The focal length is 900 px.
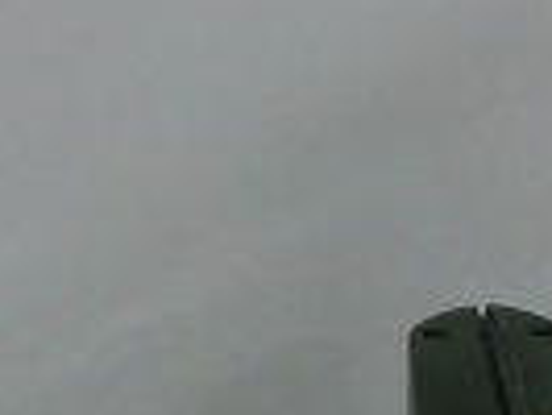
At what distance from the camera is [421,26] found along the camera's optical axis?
178 millimetres

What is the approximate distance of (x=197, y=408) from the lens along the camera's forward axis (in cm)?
15.3

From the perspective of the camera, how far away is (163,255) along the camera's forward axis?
168 mm

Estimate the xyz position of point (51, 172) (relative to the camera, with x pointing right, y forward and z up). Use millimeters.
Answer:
(-42, 183, 6)

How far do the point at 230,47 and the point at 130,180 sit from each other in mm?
33

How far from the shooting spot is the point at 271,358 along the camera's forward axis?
154 millimetres

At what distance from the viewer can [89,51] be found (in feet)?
0.637

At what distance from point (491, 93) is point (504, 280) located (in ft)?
0.123

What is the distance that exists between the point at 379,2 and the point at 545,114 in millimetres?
42

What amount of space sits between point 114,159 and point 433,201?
0.204 ft

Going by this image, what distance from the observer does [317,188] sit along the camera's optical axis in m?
0.167

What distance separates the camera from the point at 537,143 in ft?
0.527

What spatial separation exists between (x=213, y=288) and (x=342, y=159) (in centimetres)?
3.3

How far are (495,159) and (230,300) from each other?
5.4 centimetres

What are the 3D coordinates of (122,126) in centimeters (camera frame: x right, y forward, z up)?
(-2.9, 18.4, 1.5)

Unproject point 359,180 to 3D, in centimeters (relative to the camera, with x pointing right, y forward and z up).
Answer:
(1.6, 16.6, 0.5)

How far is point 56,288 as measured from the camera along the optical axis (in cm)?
17.1

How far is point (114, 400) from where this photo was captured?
0.158m
